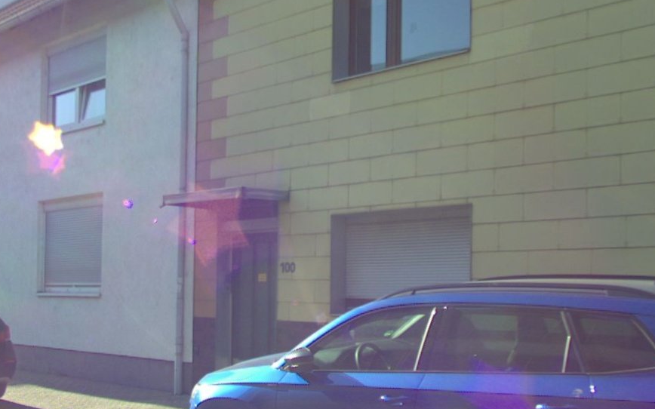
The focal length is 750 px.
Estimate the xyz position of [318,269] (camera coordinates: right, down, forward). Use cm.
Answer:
(-12, 76, 896)

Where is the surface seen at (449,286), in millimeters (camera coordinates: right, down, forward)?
(1297, 868, 8227)

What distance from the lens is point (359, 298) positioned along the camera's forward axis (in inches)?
352

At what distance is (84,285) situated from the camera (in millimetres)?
12071

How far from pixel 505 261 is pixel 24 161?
9433 mm

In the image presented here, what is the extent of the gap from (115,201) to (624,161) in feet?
24.6

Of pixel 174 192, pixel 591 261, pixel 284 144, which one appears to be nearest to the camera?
pixel 591 261

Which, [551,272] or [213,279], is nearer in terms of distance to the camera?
[551,272]

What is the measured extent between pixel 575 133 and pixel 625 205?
2.67 feet

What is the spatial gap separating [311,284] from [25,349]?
6610 millimetres

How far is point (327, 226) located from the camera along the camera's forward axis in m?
8.97

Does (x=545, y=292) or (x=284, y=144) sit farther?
(x=284, y=144)

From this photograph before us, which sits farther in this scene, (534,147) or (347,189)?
(347,189)

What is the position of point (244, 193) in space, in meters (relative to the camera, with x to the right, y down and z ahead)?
(-1.10, -0.13, 9.87)

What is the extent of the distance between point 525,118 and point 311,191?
2.67 metres

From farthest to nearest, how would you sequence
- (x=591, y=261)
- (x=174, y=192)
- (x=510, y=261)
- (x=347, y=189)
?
(x=174, y=192) → (x=347, y=189) → (x=510, y=261) → (x=591, y=261)

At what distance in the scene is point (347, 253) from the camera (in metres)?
9.11

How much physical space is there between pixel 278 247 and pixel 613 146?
401 centimetres

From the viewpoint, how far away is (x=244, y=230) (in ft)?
32.3

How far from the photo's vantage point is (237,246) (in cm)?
992

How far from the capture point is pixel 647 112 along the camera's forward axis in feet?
22.8

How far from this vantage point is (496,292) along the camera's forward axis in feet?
24.9

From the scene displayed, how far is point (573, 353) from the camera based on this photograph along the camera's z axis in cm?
402
